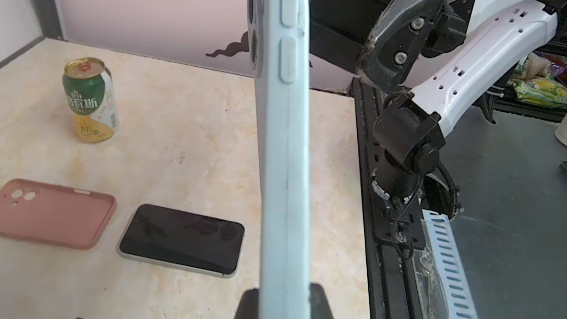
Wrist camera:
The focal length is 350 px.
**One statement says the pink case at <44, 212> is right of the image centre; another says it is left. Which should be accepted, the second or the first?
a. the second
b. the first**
a

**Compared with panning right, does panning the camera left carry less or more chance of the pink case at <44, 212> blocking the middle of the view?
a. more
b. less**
a

